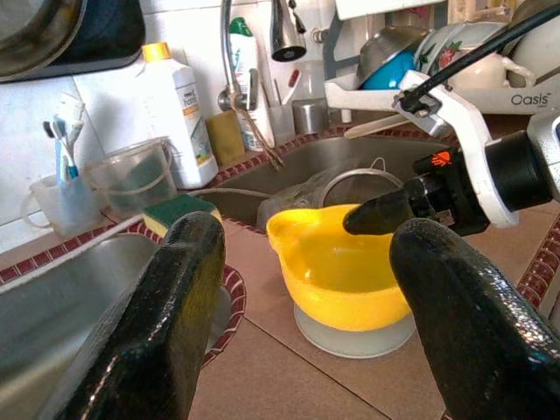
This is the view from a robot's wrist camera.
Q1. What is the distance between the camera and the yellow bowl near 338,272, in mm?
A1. 280 millimeters or so.

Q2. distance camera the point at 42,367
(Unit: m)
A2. Close to 0.483 meters.

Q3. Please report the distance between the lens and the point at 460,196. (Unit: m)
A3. Somewhere near 0.222 meters.

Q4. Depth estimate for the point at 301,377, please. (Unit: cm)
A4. It's 23.9 centimeters away.

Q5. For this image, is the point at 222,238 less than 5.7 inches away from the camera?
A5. Yes

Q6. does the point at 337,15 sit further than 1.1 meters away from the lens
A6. No

